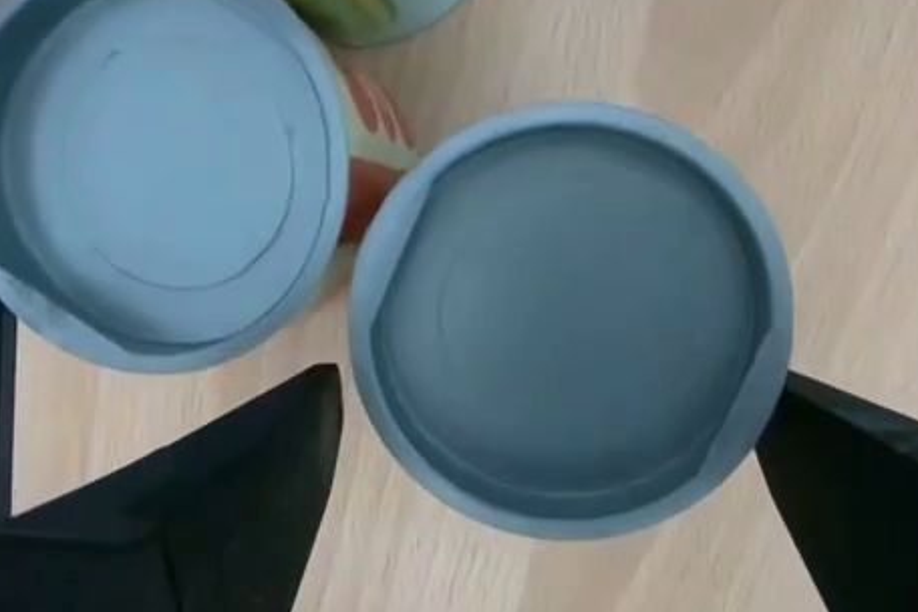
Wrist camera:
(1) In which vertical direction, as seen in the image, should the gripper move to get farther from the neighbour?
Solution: Down.
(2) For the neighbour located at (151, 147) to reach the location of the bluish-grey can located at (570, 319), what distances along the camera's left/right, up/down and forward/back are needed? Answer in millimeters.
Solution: Right 67 millimetres, down 27 millimetres, back 7 millimetres.
